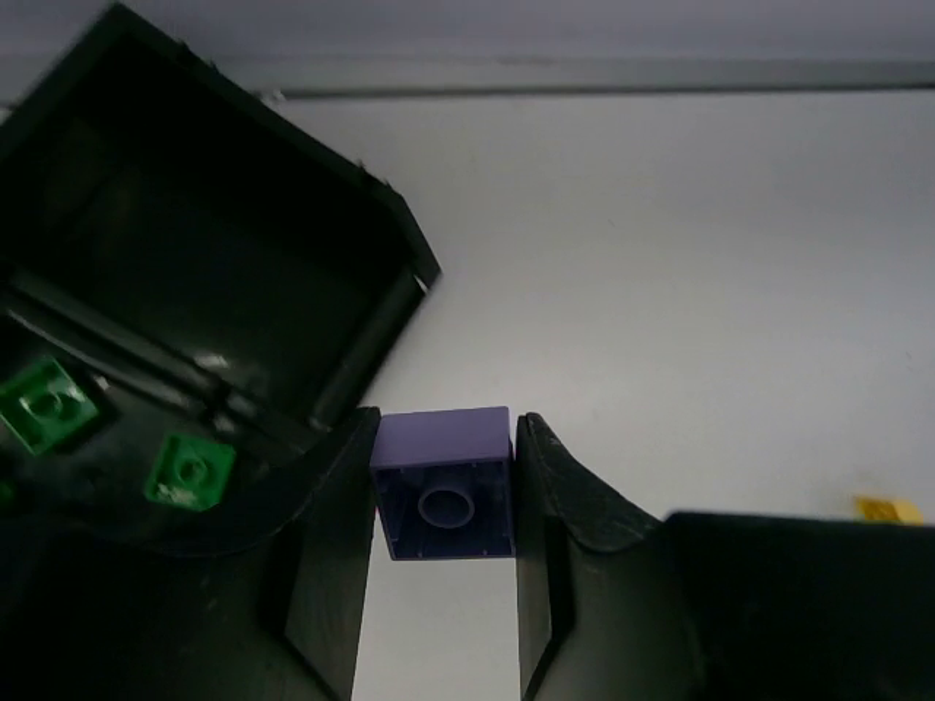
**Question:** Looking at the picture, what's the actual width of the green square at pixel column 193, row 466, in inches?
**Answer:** 1.3in

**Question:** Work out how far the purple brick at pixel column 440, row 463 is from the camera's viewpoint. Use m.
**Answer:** 0.121m

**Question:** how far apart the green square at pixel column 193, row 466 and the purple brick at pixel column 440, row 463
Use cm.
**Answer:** 19.3cm

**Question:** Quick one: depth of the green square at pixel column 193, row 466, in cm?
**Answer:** 26.8cm

